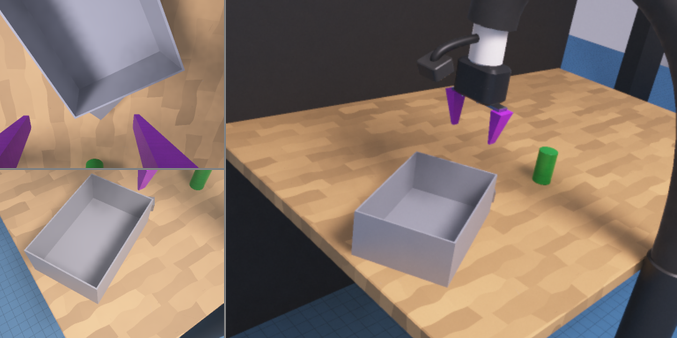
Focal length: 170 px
the bin at (74, 2) distance from viewpoint - 243 mm
the spot at pixel (85, 78) ↔ the bin at (74, 2) distance - 127 mm
distance from camera to the spot at pixel (193, 28) - 288 mm
farther of the spot at pixel (126, 165) and the spot at pixel (17, 8) - The spot at pixel (126, 165)
farther from camera (the spot at pixel (36, 41) vs the spot at pixel (85, 78)) - The spot at pixel (85, 78)
viewer distance to the spot at pixel (101, 143) - 386 mm
the spot at pixel (199, 112) z-depth - 371 mm
